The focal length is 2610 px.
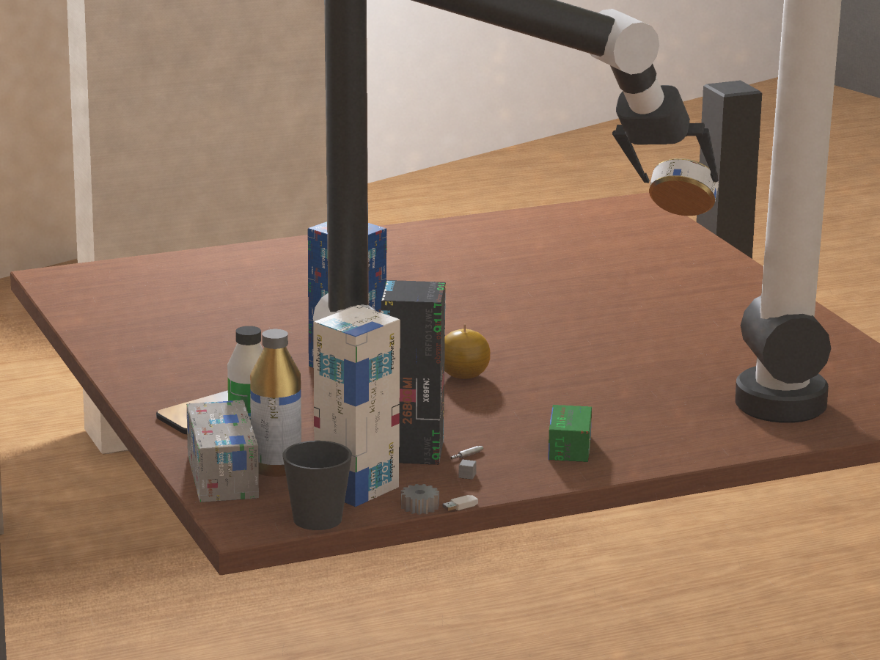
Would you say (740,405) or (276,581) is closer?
(740,405)

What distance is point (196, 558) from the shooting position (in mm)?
4350

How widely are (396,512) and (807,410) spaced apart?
1.880 ft

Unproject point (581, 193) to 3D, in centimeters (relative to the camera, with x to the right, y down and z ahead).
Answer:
(33.5, -32.3, 615.4)

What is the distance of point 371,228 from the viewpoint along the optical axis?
10.868 feet

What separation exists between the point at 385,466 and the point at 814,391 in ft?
1.90

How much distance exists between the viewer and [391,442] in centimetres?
300.8

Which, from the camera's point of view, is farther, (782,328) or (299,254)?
(299,254)

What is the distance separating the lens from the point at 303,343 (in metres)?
3.46

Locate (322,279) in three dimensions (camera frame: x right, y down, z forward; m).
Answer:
(-0.150, -0.065, 3.319)

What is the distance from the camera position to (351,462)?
9.753ft

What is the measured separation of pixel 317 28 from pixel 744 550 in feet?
3.87

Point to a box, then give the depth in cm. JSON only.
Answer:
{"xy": [570, 433], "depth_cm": 310.2}

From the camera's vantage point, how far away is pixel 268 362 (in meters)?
3.02

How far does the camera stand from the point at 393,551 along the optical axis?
4385 millimetres

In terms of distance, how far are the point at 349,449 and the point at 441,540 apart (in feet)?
4.93

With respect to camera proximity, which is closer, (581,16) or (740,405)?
(581,16)

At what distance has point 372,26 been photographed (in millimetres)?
6071
